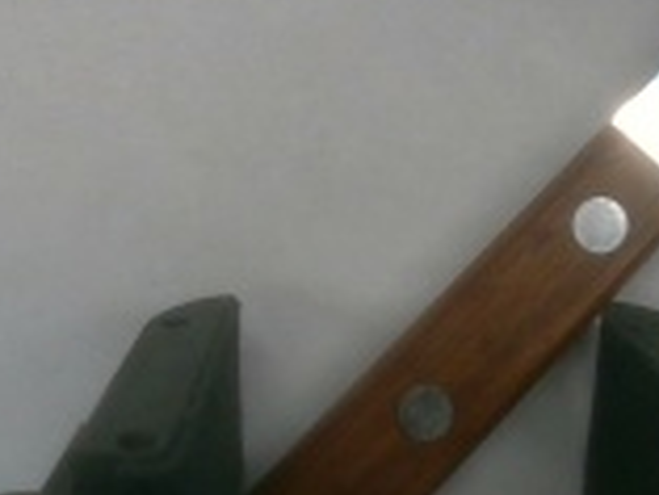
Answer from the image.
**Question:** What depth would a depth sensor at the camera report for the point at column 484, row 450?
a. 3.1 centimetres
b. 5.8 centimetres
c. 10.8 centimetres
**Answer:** c. 10.8 centimetres

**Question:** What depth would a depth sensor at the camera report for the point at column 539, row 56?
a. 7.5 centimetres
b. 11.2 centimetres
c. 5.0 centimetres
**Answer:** b. 11.2 centimetres

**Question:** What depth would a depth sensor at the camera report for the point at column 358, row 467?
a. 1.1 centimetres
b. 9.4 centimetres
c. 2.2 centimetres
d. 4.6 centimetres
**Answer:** b. 9.4 centimetres

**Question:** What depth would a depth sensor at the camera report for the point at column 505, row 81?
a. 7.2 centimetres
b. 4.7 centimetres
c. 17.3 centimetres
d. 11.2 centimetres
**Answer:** d. 11.2 centimetres

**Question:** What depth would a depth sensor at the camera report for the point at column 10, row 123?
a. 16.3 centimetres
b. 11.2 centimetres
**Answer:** b. 11.2 centimetres

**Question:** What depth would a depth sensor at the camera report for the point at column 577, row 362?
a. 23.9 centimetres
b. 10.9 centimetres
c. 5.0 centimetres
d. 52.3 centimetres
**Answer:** b. 10.9 centimetres

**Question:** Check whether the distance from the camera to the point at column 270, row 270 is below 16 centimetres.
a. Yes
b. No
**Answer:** a. Yes

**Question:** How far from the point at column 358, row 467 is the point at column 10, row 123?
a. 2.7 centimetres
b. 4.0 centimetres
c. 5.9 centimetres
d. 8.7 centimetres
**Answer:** c. 5.9 centimetres

